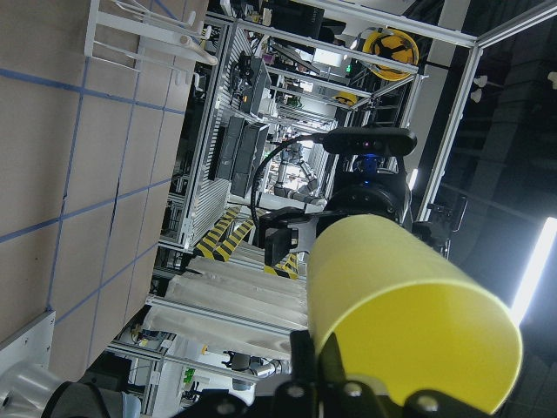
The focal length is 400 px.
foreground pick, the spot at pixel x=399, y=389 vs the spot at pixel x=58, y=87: spot at pixel x=399, y=389
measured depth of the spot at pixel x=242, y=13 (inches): 80.3
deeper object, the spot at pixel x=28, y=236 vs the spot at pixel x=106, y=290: spot at pixel x=106, y=290
